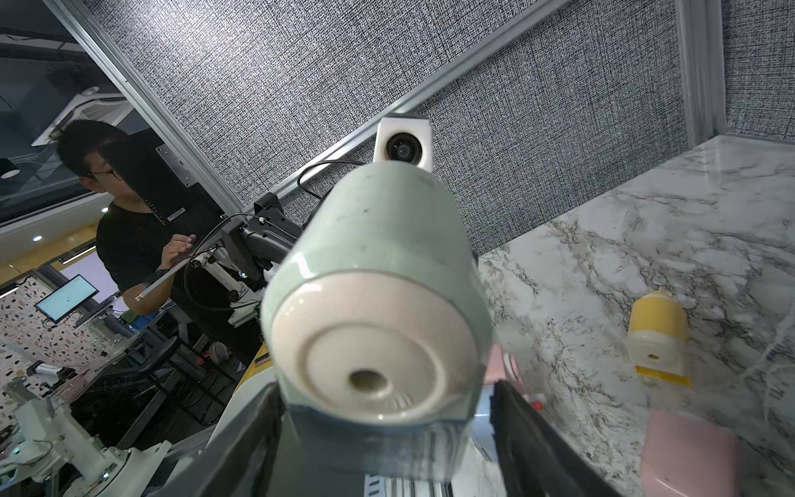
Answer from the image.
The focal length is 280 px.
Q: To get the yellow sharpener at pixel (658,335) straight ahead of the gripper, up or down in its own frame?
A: down
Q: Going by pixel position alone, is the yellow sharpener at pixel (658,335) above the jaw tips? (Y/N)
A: Y
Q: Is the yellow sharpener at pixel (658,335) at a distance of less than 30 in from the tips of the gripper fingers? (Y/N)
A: Y
